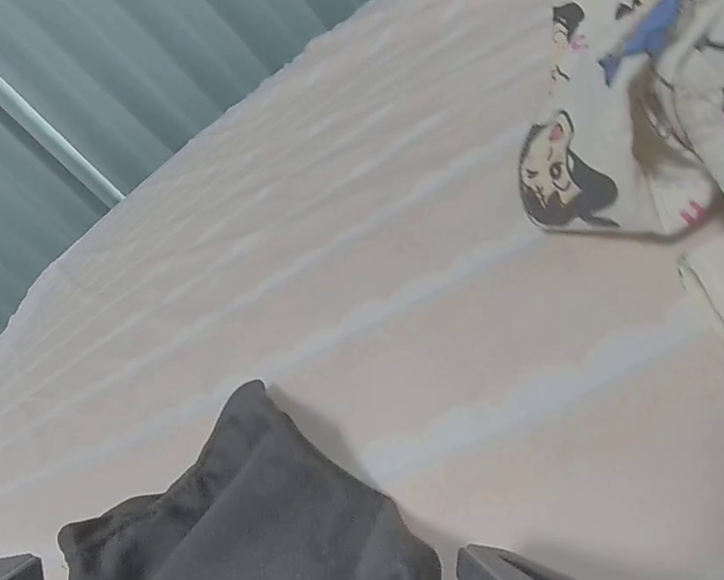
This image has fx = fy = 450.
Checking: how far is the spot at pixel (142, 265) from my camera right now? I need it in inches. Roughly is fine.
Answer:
About 20 in from the camera.
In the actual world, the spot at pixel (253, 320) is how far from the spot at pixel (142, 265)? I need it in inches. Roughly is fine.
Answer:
Somewhere around 12 in.
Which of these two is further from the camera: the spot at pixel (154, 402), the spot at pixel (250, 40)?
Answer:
The spot at pixel (250, 40) is more distant.
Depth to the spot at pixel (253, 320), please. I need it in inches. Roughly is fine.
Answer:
It's 11 in away.
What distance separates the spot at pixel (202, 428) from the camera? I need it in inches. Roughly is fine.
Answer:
I'd say 9 in.
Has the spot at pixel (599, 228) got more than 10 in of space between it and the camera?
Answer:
no
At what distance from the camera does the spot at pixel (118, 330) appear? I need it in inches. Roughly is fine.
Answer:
16 in or so.
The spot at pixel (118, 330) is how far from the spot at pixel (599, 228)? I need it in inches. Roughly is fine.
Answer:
Just about 16 in.
